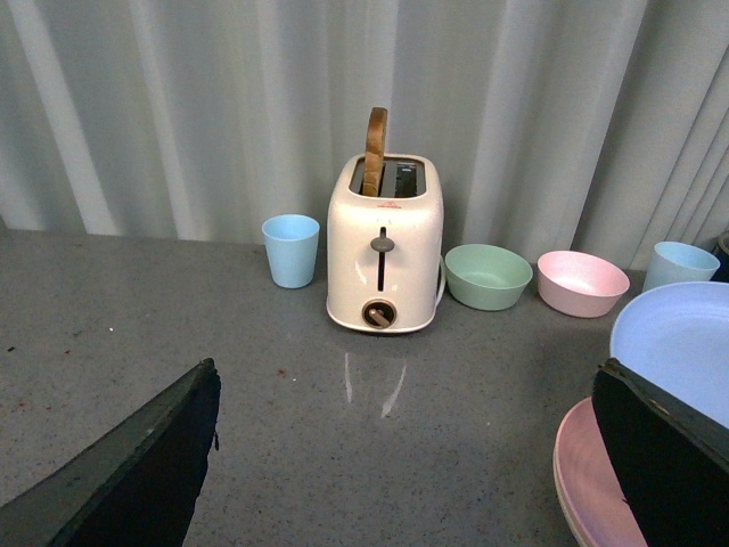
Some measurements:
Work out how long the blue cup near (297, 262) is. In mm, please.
109 mm

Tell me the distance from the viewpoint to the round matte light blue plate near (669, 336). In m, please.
0.401 m

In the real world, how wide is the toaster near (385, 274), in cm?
12.5 cm

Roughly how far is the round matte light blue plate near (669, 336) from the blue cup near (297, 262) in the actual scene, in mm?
434 mm

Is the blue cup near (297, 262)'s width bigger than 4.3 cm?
yes

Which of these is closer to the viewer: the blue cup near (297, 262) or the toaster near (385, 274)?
the toaster

